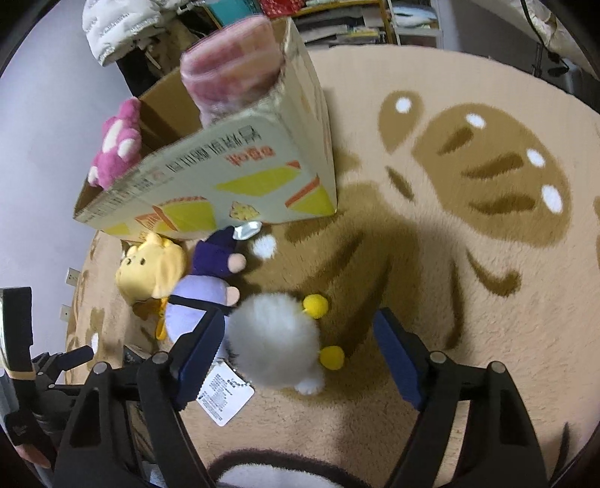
Query: How far apart, point to point, are pixel (x=428, y=165) and pixel (x=219, y=337)?
A) 18.6 cm B) 39.5 cm C) 178.6 cm D) 84.0 cm
Result: A
Query: How far apart, point to point, are pixel (x=195, y=228) and pixel (x=274, y=117)?
A) 22.6 cm B) 4.9 cm C) 8.2 cm D) 13.6 cm
Result: D
Query: How far apart, point to point, are pixel (x=214, y=200) and pixel (x=195, y=378)?
A) 11.2 cm B) 19.4 cm C) 6.5 cm D) 33.4 cm
Result: A
Query: Which is the far one, pixel (x=195, y=378) or pixel (x=142, y=83)?
A) pixel (x=142, y=83) B) pixel (x=195, y=378)
Result: A
Query: Depth difference? pixel (x=214, y=200) vs. pixel (x=219, y=337).
A) 34.2 cm B) 4.4 cm C) 8.7 cm D) 17.3 cm
Result: B
Query: How far does the camera sit from pixel (x=195, y=228)?
A) 18.8 cm B) 39.8 cm
Result: A
Query: Which of these is closer to the viewer: pixel (x=274, y=117) or pixel (x=428, y=165)?
A) pixel (x=274, y=117) B) pixel (x=428, y=165)
Result: A
